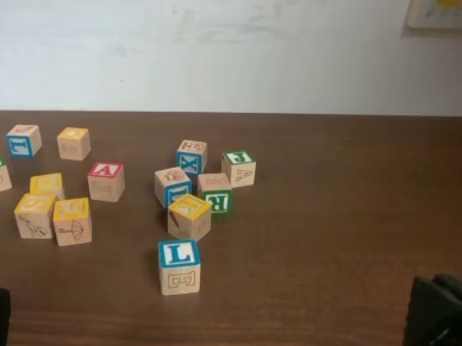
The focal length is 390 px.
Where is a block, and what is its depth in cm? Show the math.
Location: (180, 253)
Edges: (178, 240), (182, 293)
Size in the image = √((182 - 178)² + (293 - 240)²) = 53 px
Real size ≈ 4.2 cm
Distance from the camera = focal length × real size / size in the image = 390 × 4.2 / 53 = 30.9 cm
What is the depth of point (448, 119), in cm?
63.0
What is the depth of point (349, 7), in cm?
55.7
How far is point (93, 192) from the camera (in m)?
0.414
